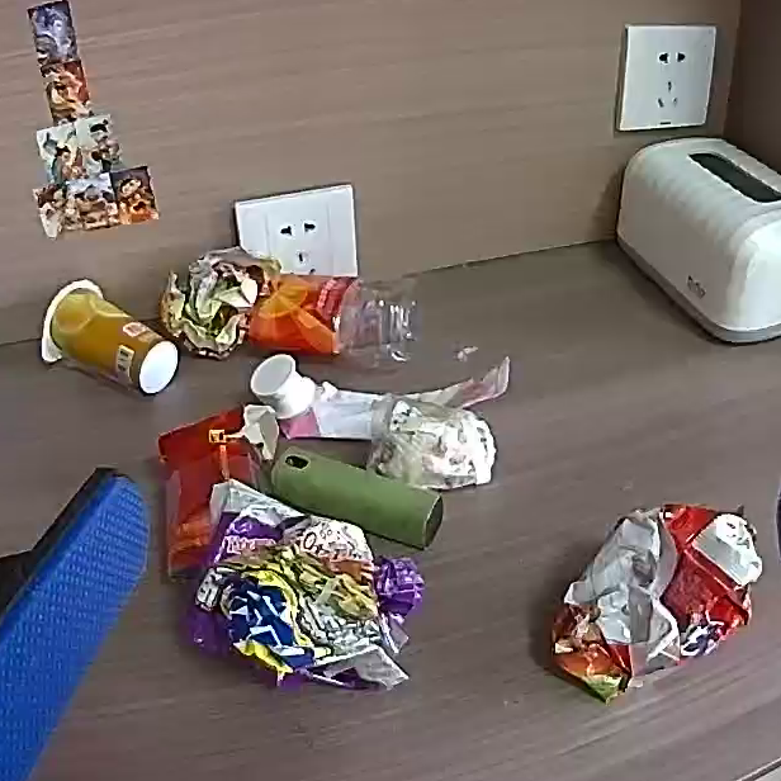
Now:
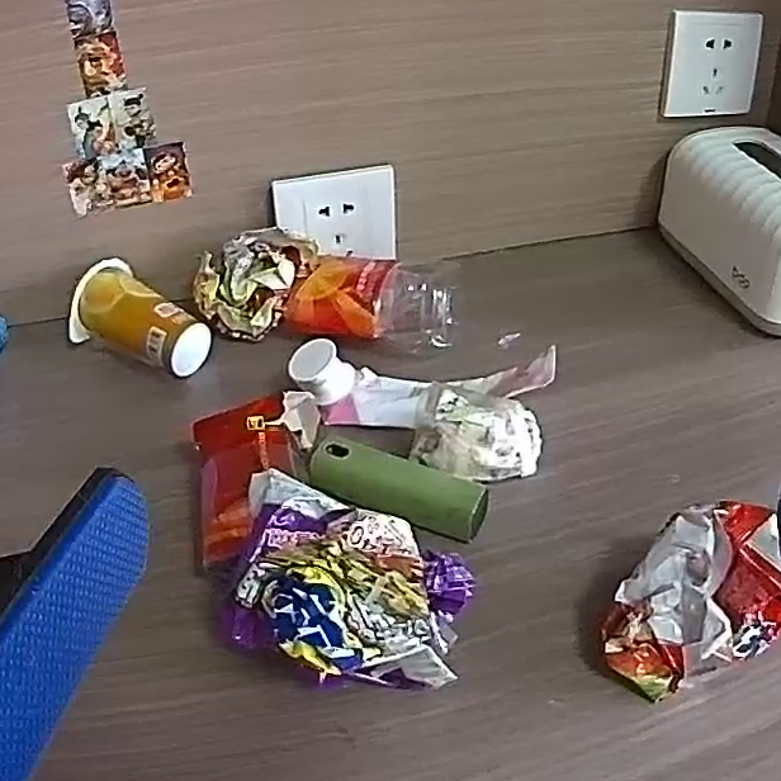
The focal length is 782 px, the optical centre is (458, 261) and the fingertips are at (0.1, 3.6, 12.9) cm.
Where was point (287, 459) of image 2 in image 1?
[247, 470]
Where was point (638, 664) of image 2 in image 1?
[587, 665]
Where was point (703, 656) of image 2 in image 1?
[649, 655]
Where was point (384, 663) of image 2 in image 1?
[335, 663]
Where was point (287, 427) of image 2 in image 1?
[248, 440]
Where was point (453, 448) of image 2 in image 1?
[407, 458]
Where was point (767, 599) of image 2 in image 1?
[713, 599]
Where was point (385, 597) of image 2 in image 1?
[335, 599]
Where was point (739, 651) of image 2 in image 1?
[687, 650]
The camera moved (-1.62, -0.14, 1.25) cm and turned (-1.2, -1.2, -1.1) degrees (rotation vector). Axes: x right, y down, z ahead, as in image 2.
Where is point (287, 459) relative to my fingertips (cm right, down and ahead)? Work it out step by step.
In image 1: (247, 470)
Lens distortion: too large to triangulate
Depth ≈ 36.4 cm
Right of the camera ≈ -8.3 cm
Down from the camera ≈ 9.6 cm
Offset = (right, down, depth) - fingertips = (-8.3, 9.6, 36.4) - (0.1, 3.6, 12.9) = (-8.4, 6.0, 23.5) cm
Between the fingers? no
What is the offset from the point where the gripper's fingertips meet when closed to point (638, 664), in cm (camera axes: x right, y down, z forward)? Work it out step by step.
In image 1: (587, 665)
Lens distortion: too large to triangulate
Depth ≈ 29.2 cm
Right of the camera ≈ 7.6 cm
Down from the camera ≈ 17.0 cm
Offset = (right, down, depth) - fingertips = (7.6, 17.0, 29.2) - (0.1, 3.6, 12.9) = (7.5, 13.4, 16.3) cm
Between the fingers? no
